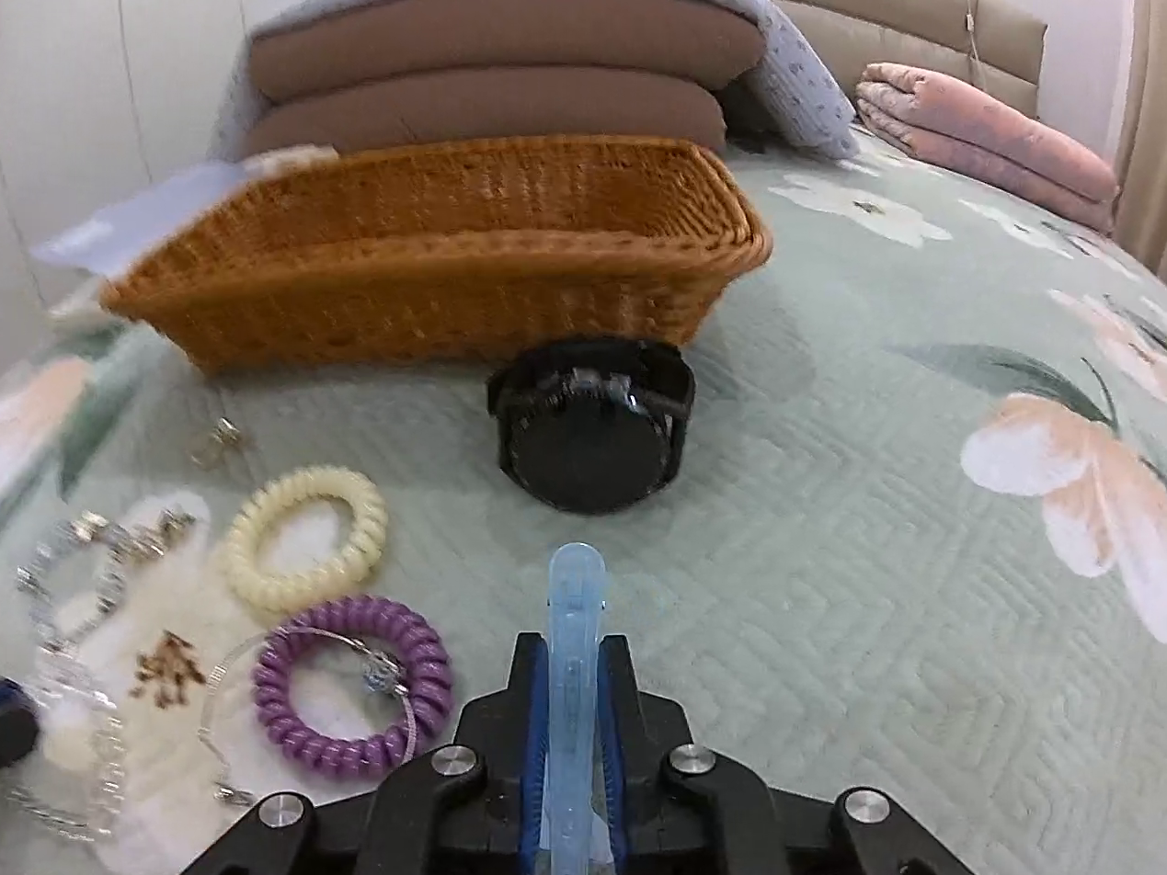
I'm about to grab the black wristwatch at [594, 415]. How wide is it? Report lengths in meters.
I'd put it at 0.053 m.
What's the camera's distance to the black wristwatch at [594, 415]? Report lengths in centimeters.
Depth: 15.0 cm.
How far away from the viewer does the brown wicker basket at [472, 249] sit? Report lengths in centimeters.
The camera is 16.2 cm from the brown wicker basket at [472, 249].
